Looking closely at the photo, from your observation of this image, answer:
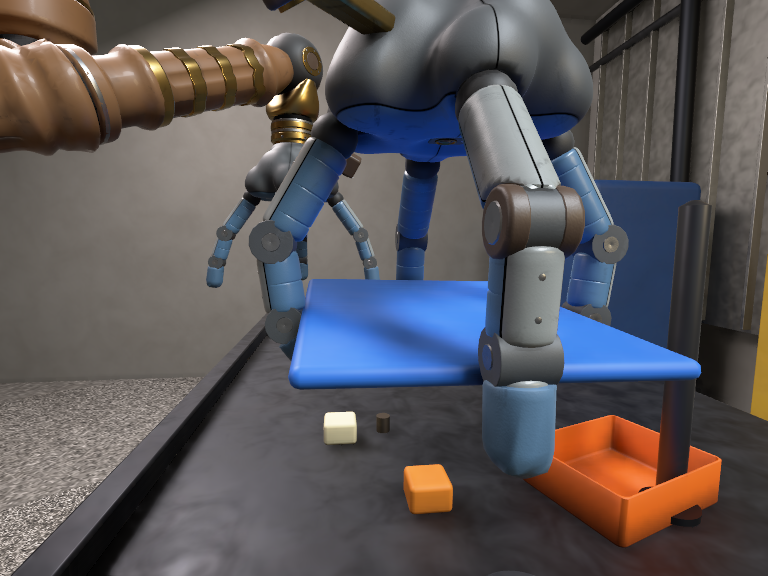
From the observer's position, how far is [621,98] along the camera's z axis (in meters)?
3.00

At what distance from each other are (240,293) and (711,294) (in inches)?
130.62

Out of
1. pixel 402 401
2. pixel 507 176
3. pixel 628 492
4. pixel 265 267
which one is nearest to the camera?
pixel 507 176

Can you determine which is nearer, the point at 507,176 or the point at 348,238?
the point at 507,176

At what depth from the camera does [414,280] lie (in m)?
0.30

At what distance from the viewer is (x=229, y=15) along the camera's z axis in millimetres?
3232

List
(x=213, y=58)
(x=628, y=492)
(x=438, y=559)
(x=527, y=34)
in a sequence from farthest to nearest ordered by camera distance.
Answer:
1. (x=628, y=492)
2. (x=213, y=58)
3. (x=438, y=559)
4. (x=527, y=34)

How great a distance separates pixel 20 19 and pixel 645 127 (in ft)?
10.68

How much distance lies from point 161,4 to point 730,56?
12.696 feet

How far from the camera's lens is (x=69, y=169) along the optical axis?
10.543 ft

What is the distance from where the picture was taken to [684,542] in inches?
16.44

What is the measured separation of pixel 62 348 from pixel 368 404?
369.1cm

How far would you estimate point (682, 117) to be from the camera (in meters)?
2.39

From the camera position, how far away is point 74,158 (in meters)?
3.21

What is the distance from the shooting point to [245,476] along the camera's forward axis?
1.741ft

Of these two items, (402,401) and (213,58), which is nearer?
(213,58)

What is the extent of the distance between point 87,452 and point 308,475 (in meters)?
2.39

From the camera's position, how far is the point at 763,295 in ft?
6.39

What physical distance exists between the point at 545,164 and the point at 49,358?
4321 millimetres

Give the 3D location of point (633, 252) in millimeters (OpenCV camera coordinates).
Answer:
(1294, -184, 2104)

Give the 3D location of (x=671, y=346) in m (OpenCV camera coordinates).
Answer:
(0.312, 0.064, 0.441)

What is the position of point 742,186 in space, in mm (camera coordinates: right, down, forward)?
(1908, -540, 2160)

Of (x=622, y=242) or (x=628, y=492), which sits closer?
(x=622, y=242)
